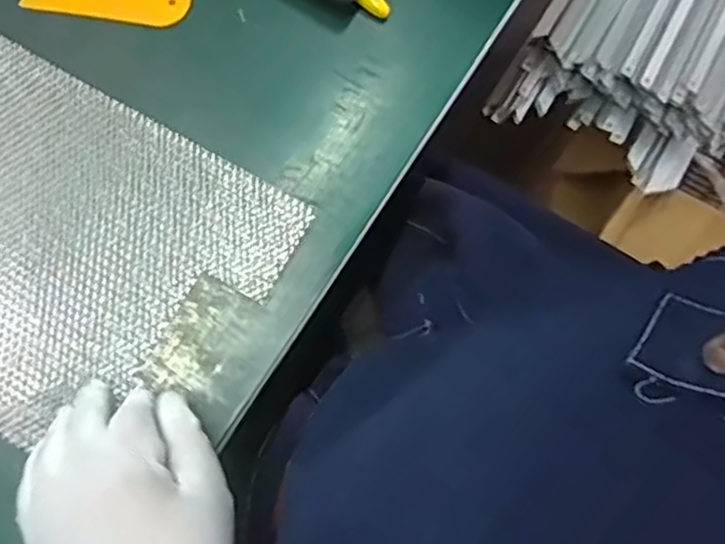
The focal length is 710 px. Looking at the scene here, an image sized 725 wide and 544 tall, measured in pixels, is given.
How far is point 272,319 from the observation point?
407 millimetres

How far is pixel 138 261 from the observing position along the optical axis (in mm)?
404

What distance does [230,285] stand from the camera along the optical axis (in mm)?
408

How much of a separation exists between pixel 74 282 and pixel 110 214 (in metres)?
0.05

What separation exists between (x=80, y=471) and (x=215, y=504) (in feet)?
0.21

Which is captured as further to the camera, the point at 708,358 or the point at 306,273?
the point at 306,273

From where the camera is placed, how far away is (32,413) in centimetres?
37.9

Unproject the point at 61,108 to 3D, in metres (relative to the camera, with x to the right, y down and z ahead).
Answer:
(-0.187, -0.101, 0.411)

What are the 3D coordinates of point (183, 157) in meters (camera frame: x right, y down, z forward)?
(-0.108, -0.069, 0.412)

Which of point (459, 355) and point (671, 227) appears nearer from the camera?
point (459, 355)

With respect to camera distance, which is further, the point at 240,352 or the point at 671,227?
the point at 671,227

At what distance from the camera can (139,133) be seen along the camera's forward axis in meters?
0.41

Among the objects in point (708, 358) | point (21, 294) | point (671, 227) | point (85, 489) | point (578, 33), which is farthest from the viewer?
point (671, 227)

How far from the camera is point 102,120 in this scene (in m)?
0.41

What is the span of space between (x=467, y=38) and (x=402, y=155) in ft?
0.28

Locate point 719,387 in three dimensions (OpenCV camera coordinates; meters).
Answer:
(0.098, 0.032, 0.222)

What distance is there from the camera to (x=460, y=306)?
0.43 metres

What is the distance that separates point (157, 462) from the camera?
320mm

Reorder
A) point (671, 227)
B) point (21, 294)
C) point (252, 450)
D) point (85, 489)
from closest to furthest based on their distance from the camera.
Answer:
point (85, 489), point (21, 294), point (252, 450), point (671, 227)

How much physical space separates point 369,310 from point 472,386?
0.339ft

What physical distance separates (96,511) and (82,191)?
7.65 inches

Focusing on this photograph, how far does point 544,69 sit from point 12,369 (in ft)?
1.61

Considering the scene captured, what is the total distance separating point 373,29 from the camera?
454mm
